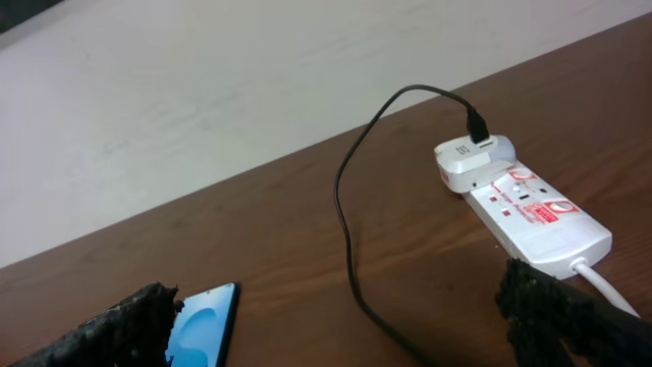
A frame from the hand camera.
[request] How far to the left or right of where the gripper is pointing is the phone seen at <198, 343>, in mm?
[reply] 124 millimetres left
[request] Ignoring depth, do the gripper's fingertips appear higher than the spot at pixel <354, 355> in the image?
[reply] yes
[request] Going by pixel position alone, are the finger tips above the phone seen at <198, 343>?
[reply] yes
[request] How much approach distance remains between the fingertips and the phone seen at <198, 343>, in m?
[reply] 0.16 metres
